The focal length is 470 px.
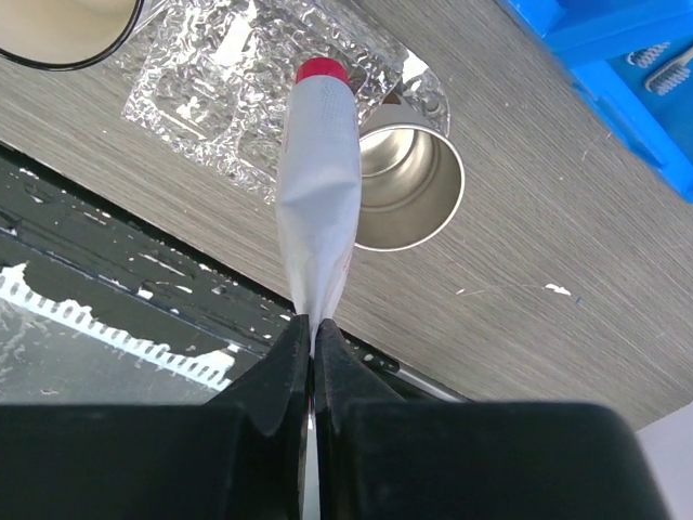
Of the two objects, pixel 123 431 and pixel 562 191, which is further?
pixel 562 191

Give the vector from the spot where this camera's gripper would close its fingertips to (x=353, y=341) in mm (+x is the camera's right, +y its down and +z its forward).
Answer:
(18, 58, 301)

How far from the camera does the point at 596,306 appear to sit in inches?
17.77

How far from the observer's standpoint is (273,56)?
0.210m

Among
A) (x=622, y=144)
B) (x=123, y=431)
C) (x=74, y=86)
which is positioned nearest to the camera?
(x=123, y=431)

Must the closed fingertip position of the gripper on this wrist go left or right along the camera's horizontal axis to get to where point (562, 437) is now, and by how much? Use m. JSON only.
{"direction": "right", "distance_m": 0.027}

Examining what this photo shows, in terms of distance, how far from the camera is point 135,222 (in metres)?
0.351

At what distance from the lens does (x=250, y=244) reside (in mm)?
370

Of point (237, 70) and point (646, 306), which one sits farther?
point (646, 306)

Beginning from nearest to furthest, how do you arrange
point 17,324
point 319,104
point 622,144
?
point 319,104, point 622,144, point 17,324

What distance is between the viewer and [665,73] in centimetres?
31.2

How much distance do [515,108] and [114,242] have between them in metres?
0.311

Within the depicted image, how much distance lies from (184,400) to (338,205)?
392 millimetres

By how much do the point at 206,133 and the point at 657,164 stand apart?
276 millimetres

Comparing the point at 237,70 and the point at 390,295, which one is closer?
the point at 237,70

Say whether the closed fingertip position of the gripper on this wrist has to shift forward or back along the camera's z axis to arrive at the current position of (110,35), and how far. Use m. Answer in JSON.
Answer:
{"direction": "forward", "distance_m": 0.046}

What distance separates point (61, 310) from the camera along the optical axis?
383 mm

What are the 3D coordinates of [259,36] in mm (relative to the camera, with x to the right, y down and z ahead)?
(-39, -98, 204)

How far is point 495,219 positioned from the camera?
1.249 ft

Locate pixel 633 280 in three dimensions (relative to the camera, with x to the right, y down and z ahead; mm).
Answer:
(259, 18, 436)

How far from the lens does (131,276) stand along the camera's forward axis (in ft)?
1.230

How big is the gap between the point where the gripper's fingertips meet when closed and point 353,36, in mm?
138

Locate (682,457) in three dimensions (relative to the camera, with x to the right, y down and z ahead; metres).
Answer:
(0.391, 0.230, 0.561)

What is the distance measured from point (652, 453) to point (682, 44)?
1.600 ft

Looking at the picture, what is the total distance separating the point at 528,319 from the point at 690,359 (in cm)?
20.9

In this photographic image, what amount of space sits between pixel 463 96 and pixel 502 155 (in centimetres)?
5.6

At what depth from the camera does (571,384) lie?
0.519 meters
